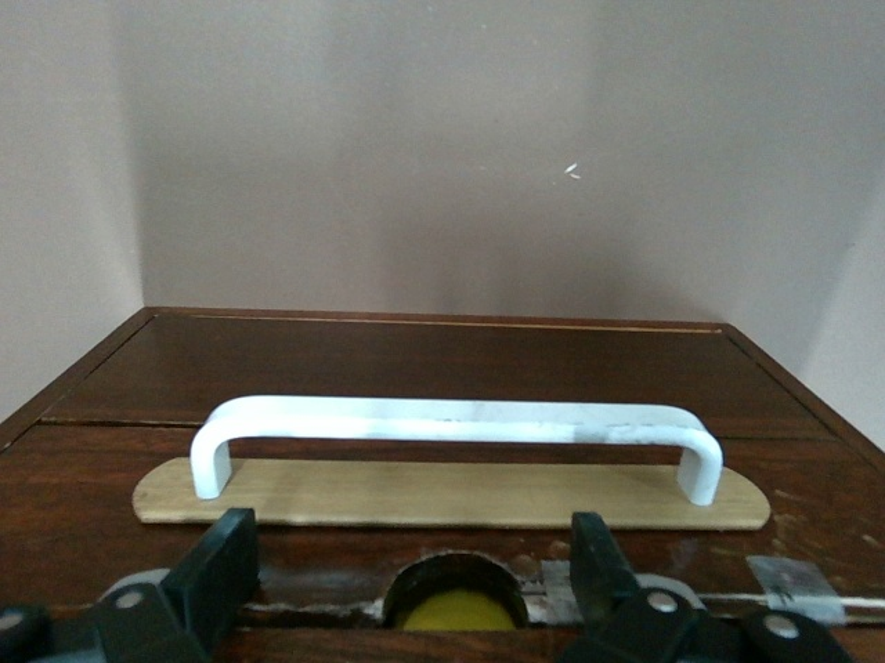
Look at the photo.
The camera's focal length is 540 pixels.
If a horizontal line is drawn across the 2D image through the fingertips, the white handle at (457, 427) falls above it.
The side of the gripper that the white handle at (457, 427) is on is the right.
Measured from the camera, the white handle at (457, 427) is 16cm away.
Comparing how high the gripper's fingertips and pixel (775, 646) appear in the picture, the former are higher.
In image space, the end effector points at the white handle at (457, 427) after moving up.
